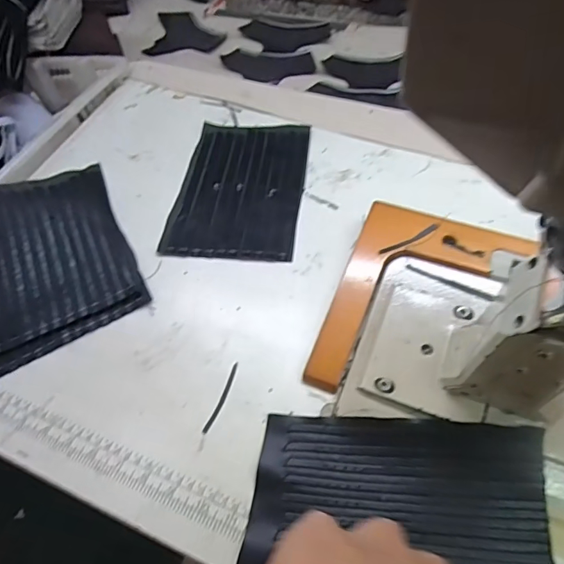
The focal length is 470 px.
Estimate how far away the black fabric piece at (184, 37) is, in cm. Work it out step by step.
Edges: (143, 50), (219, 45)
Real span ≈ 15.3 cm
Apparent span = √((219 − 143)² + (50 − 45)²) = 76 px
Depth = focal length × real span / apparent span = 470 × 15.3 / 76 = 94.6 cm
